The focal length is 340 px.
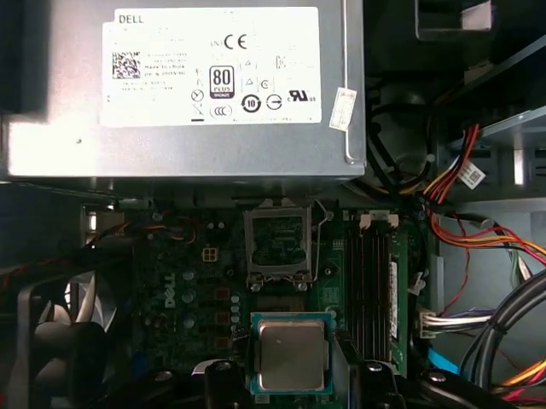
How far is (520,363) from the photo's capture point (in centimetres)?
27.5

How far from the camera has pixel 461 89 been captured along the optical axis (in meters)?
0.250

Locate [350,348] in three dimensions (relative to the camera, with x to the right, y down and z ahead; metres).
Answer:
(0.029, 0.053, 0.128)

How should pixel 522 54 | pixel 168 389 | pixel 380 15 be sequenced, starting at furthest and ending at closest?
pixel 522 54
pixel 380 15
pixel 168 389

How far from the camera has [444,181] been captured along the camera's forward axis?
22.4 centimetres

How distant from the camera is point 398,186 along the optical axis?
257mm

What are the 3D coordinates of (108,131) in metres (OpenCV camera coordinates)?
(-0.059, -0.027, 0.119)

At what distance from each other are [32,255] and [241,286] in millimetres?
139

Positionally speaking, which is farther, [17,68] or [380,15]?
[380,15]

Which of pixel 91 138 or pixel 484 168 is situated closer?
pixel 91 138

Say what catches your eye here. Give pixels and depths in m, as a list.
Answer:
- cpu (290, 354): 0.152 m
- black fan (60, 332): 0.153 m
- grey power supply (188, 84): 0.120 m

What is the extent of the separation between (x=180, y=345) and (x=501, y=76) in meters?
0.290

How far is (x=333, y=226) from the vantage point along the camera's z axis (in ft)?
0.867

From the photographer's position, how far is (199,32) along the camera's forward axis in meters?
0.121

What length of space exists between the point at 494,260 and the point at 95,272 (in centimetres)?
28.9

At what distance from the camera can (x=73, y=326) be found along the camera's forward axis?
0.519ft

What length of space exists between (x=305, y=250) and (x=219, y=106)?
15.6 centimetres

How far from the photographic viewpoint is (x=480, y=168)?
0.893ft
